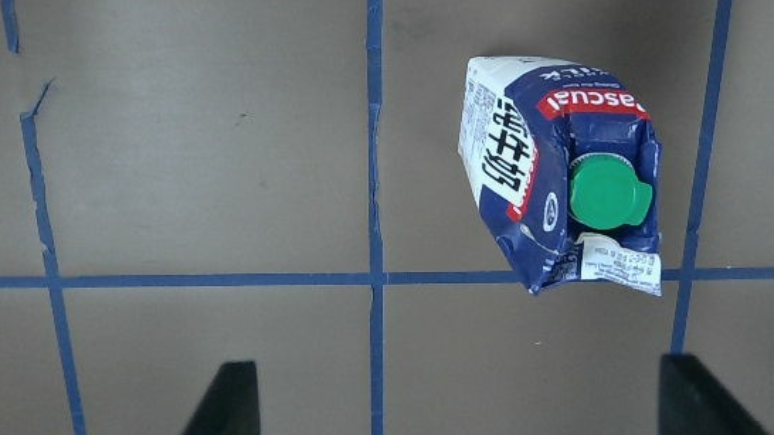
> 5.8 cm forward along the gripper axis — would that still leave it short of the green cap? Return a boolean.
true
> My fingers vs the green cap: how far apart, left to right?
right 7.4 cm
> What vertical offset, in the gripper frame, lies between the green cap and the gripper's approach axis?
up 2.0 cm
